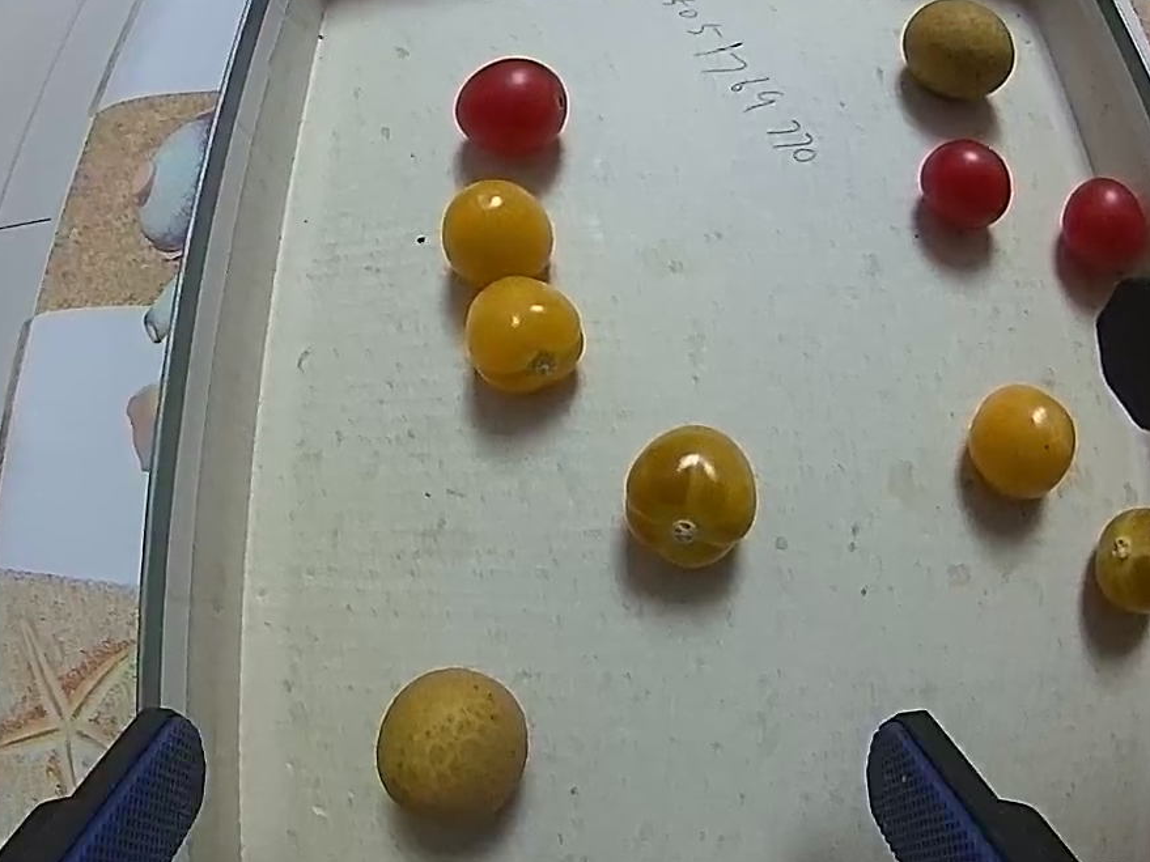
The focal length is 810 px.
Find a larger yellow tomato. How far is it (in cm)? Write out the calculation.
Location: (691, 496)
Edges: (690, 425), (690, 569)
Span in pixels = 569 - 425 = 144 px
Real span ≈ 2.5 cm
Distance from the camera = focal length · real span / span in pixels = 810 · 2.5 / 144 = 14.1 cm
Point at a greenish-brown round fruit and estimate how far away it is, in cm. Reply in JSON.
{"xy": [959, 45], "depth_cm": 14.5}
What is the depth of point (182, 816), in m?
0.10
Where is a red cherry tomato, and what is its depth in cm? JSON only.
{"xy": [510, 103], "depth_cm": 15.5}
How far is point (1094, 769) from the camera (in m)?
0.13
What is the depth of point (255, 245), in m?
0.16
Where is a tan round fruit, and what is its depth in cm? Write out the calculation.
Location: (452, 742)
Edges: (377, 734), (526, 766)
Span in pixels = √((526 - 377)² + (766 - 734)²) = 152 px
Real span ≈ 2.5 cm
Distance from the camera = focal length · real span / span in pixels = 810 · 2.5 / 152 = 13.3 cm
